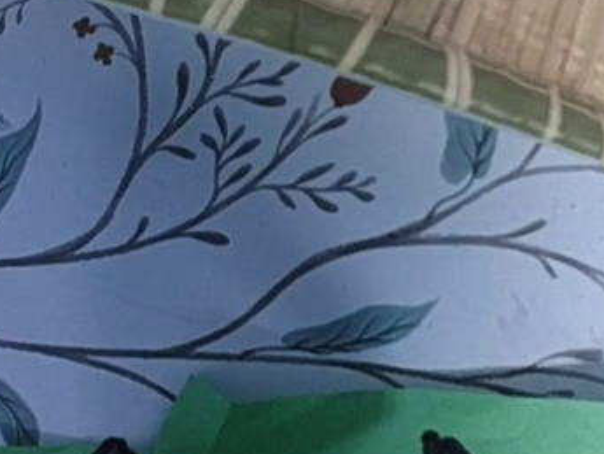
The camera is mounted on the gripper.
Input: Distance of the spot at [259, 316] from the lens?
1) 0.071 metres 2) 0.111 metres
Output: 2
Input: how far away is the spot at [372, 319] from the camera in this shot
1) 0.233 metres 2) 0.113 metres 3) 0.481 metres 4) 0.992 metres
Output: 2
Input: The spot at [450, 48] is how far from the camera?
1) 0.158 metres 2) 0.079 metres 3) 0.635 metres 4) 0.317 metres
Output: 2
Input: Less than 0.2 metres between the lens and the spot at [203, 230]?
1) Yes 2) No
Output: 1
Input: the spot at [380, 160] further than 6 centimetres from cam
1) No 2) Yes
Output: 2
